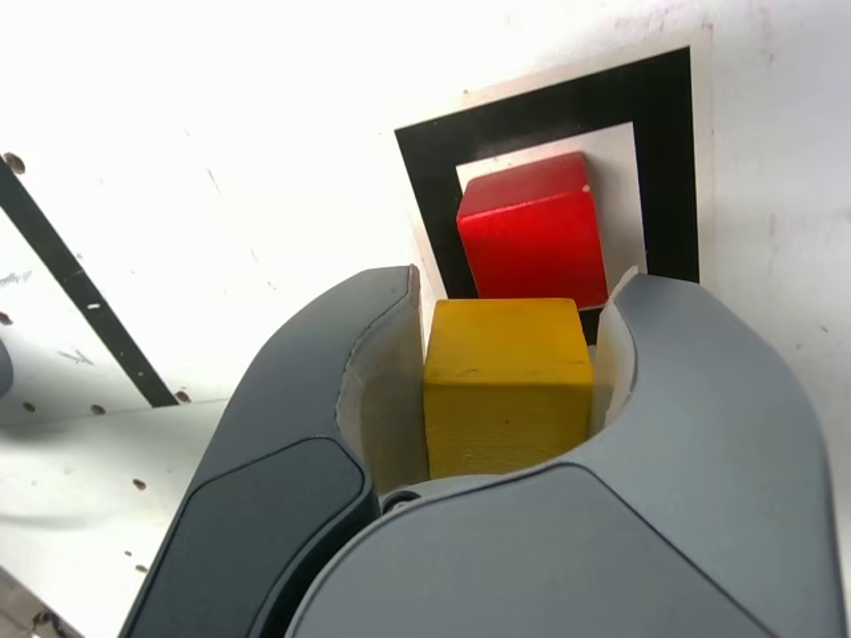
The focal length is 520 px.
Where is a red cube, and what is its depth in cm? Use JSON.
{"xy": [527, 222], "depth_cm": 15.6}
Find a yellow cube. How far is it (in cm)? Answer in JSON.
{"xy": [503, 422], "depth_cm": 12.0}
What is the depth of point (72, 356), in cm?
28.5
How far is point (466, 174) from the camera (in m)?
0.19
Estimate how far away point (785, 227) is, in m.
0.18
